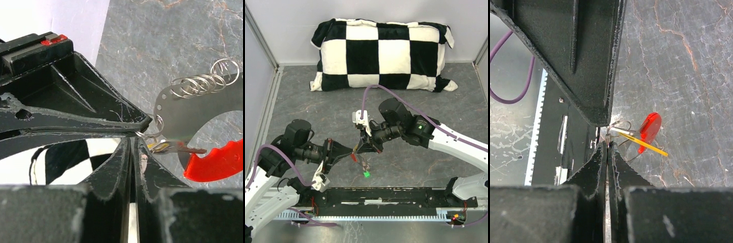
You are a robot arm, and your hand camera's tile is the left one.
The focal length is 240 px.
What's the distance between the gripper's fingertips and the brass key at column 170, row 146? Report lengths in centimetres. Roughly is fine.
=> Roughly 4 centimetres.
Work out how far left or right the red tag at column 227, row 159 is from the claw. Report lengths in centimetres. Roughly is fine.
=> About 8 centimetres to the right.
